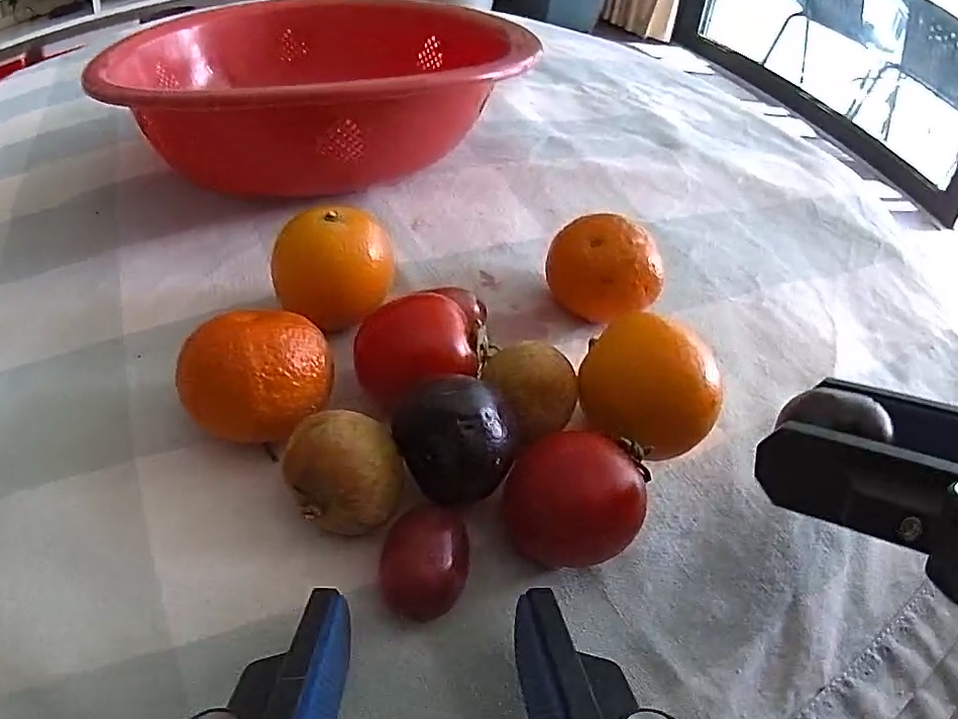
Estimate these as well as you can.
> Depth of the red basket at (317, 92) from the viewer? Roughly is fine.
Approximately 16 centimeters
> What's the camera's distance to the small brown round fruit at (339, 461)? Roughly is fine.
Approximately 13 centimeters
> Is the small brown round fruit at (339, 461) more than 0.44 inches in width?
Yes
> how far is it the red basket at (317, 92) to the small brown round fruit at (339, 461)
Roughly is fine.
Approximately 11 centimeters
